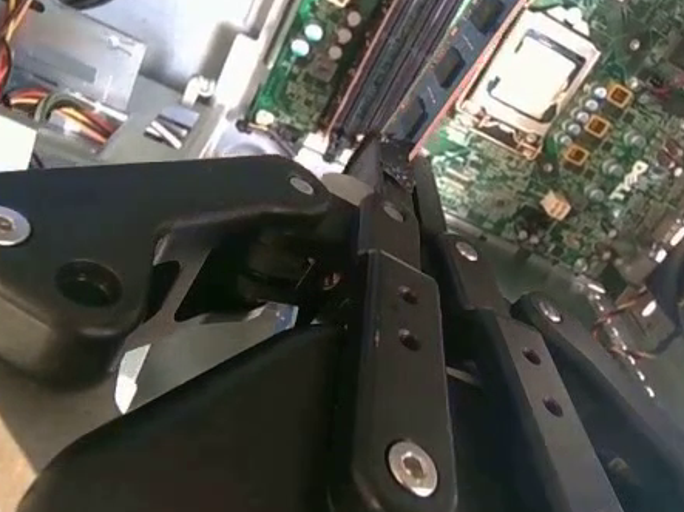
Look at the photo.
Input: Which one is more in the foreground, the spot at pixel (10, 122) or the spot at pixel (371, 192)?
Output: The spot at pixel (371, 192).
Input: Is the spot at pixel (314, 427) more distant from the camera than 20 cm?
Output: No.
Input: Can you measure the spot at pixel (558, 88) to the spot at pixel (314, 427) (centimeters)?
Output: About 27.0 cm.
Input: Between the spot at pixel (203, 310) and the spot at pixel (558, 88), which is at greater depth?
Output: The spot at pixel (558, 88).
Input: Tell me how much more distant the spot at pixel (575, 134) is than the spot at pixel (187, 229). I need it in centimeters.
Output: About 21.8 cm.
Input: How much is the distance from the spot at pixel (371, 192) to the spot at pixel (10, 122) (centimeters)?
Output: About 10.1 cm.
Input: What is the distance between the spot at pixel (187, 229) and the spot at pixel (575, 134), measured point to point (centimeters)?
Output: About 26.8 cm.
